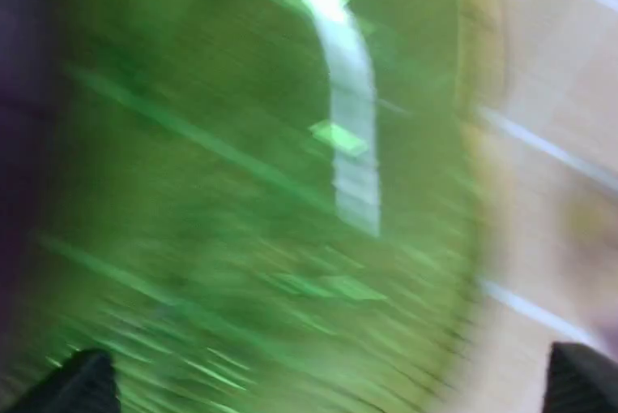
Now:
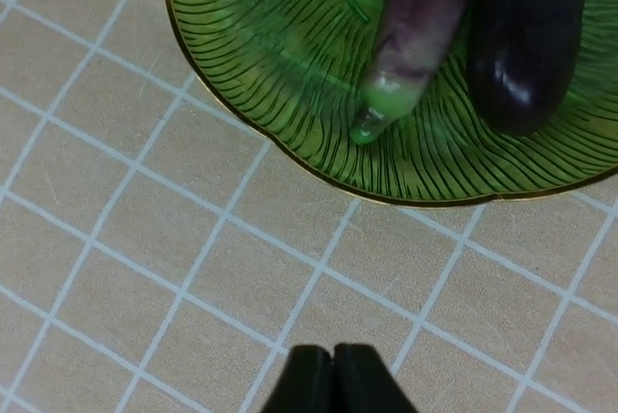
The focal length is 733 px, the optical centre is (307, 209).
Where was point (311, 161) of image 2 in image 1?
out of view
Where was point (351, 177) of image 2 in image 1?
out of view
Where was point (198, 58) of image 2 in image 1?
out of view
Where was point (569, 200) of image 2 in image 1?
out of view
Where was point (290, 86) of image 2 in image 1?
out of view
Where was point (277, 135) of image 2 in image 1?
out of view
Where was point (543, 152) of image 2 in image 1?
out of view
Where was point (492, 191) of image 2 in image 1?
out of view
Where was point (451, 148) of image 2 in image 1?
out of view
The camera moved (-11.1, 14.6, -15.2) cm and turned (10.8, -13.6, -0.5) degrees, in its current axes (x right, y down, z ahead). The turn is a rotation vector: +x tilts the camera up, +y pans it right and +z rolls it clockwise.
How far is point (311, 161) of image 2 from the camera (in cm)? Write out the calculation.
Same point in image 1: out of view, so can't triangulate
Estimated depth ≈ 31.1 cm
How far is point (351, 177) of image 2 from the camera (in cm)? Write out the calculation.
Same point in image 1: out of view, so can't triangulate
Estimated depth ≈ 31.3 cm
